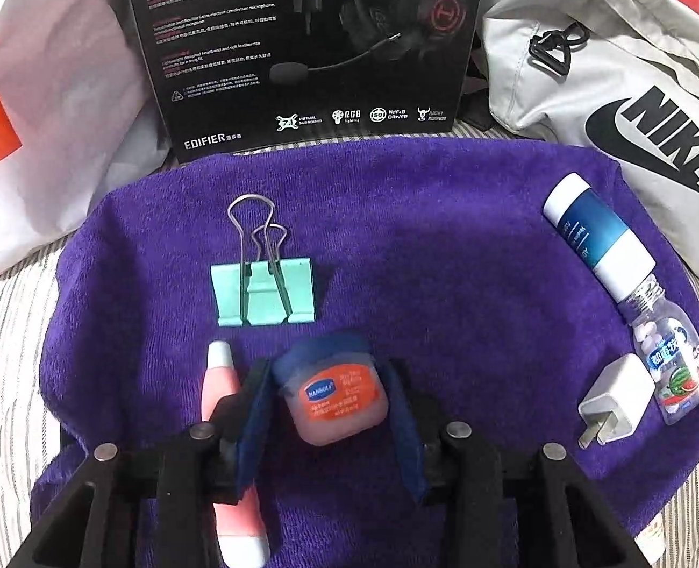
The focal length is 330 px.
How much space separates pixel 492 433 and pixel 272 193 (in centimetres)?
14.7

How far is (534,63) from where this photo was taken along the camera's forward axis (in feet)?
0.550

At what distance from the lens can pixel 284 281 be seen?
0.129 m

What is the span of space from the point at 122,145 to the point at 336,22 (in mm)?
149

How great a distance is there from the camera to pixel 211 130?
185 mm

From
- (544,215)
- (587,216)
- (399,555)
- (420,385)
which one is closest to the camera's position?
(399,555)

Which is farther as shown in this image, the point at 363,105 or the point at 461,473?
the point at 363,105

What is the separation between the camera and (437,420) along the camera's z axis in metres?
0.083

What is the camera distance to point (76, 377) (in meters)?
0.086

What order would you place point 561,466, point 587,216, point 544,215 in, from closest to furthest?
point 561,466, point 587,216, point 544,215

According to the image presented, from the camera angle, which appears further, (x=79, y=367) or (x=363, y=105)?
(x=363, y=105)

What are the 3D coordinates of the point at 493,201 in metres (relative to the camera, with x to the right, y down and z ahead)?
(0.086, -0.048, 0.180)

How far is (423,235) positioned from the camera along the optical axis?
0.165 meters

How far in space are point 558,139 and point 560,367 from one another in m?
0.175

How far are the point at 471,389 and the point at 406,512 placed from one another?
5.6 centimetres

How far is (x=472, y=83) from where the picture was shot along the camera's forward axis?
0.250 metres

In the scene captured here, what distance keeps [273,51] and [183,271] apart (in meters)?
0.134

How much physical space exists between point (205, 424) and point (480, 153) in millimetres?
183

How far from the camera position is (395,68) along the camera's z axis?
179 mm

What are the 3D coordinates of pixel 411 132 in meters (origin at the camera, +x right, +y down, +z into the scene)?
(0.048, -0.114, 0.227)

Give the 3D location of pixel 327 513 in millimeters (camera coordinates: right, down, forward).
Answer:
(-7, 82, 97)

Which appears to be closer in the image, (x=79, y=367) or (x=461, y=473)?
(x=461, y=473)

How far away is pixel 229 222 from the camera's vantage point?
154 millimetres
